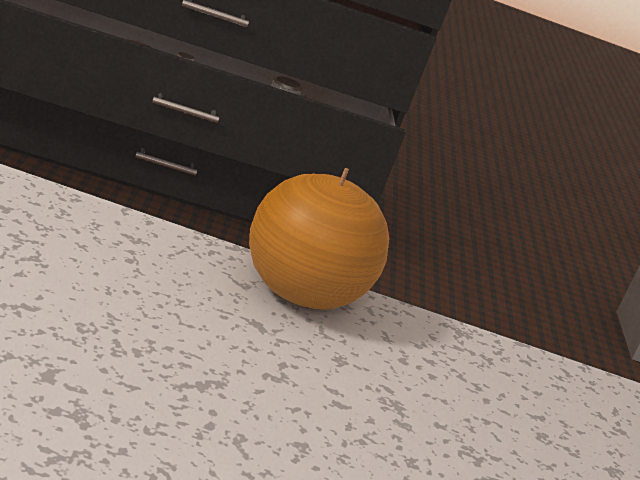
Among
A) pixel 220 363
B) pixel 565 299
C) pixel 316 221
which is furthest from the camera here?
pixel 565 299

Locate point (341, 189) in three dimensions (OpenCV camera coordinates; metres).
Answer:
(0.012, -0.028, 0.706)

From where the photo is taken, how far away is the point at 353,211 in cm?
69.7

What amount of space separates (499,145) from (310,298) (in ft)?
8.876

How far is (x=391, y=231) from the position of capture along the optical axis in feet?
8.493

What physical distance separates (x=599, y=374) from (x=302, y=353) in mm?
211

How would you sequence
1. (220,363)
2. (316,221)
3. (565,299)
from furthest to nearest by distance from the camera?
(565,299) → (316,221) → (220,363)

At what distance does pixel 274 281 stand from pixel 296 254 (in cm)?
2.6

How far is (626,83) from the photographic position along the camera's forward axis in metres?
4.501

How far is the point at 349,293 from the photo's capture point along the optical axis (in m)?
0.705

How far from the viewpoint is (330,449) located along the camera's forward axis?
2.001ft

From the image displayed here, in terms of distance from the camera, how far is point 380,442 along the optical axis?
631 millimetres

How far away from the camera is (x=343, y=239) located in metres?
0.689

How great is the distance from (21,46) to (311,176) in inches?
58.50

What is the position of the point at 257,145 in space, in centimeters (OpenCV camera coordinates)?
(-10.8, -16.3, 217.4)

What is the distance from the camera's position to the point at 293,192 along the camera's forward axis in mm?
702

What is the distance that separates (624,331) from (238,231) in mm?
803

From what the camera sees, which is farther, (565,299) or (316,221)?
(565,299)

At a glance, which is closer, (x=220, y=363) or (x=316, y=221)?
(x=220, y=363)

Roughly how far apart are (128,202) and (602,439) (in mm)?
1672

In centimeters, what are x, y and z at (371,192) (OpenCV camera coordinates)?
(9.0, -8.3, 221.7)

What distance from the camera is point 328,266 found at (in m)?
0.689
